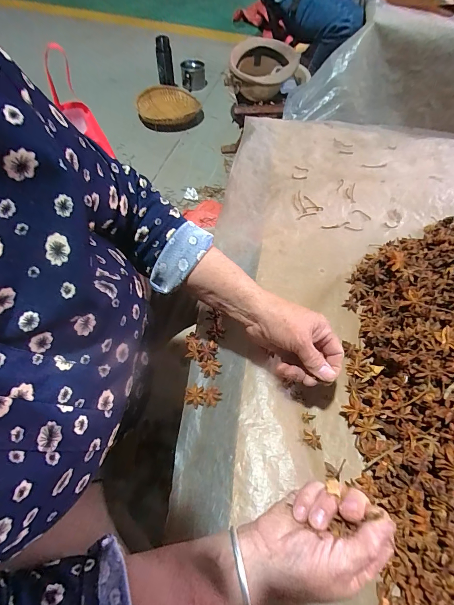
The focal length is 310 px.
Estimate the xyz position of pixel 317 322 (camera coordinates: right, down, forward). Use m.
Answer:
(0.100, 0.022, 0.343)

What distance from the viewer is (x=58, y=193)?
0.669 ft

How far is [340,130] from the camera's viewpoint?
77.9 centimetres

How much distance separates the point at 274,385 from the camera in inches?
15.62

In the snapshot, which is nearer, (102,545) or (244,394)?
(102,545)

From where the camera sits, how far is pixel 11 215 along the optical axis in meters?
0.199

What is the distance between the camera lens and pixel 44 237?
21.0 centimetres

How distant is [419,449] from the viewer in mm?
342

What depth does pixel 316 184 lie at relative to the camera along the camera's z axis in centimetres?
62.3

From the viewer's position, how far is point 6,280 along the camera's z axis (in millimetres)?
204

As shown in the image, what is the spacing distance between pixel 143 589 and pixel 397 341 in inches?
14.53

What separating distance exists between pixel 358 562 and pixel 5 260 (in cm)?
32.8

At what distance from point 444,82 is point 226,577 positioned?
1.468 m

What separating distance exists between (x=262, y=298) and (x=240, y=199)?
319 mm

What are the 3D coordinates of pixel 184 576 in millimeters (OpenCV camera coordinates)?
(-33, 217, 247)

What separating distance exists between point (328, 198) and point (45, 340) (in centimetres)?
54.1

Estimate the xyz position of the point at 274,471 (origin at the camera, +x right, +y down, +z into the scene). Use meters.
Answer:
(0.053, 0.187, 0.344)

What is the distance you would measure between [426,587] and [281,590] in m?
0.156

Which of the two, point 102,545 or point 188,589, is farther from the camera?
point 102,545

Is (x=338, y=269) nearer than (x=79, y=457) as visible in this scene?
No

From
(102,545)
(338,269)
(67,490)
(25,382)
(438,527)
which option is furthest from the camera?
(338,269)

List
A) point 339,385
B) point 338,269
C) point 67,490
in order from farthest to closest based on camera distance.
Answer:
point 338,269 → point 339,385 → point 67,490

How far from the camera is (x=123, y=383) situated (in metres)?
0.283
